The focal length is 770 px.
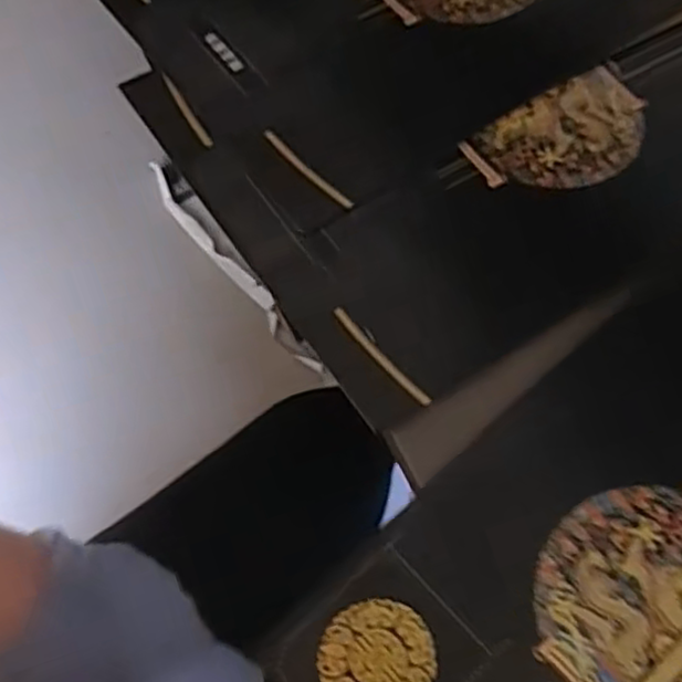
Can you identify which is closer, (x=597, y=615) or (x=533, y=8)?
(x=597, y=615)

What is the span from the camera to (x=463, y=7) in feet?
1.779

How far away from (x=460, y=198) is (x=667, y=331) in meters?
0.143

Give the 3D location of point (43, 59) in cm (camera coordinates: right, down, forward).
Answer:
(-51.9, -48.4, 144.3)

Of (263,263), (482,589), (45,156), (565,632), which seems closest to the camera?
(565,632)

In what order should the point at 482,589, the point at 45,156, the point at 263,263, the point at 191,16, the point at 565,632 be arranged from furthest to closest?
the point at 45,156, the point at 191,16, the point at 263,263, the point at 482,589, the point at 565,632

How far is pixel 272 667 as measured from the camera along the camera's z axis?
13.53 inches

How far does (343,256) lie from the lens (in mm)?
452

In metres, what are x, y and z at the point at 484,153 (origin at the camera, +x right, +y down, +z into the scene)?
(0.089, -0.113, 0.489)

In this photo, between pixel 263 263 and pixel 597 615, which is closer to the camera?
pixel 597 615

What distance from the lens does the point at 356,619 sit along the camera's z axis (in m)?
0.353

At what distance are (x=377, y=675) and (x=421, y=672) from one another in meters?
0.021

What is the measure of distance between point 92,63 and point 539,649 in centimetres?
135.1

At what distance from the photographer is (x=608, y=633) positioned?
0.345 meters

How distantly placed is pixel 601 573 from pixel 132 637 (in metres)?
0.221

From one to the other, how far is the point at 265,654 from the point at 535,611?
130 mm

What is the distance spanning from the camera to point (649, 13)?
0.549 metres

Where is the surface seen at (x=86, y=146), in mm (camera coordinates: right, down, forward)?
(-460, -344, 1471)

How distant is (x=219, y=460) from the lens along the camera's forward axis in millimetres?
572

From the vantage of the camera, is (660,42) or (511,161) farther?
(660,42)

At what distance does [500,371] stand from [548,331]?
0.039 m

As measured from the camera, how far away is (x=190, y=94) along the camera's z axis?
1.692 feet

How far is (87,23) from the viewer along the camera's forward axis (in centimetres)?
140.7
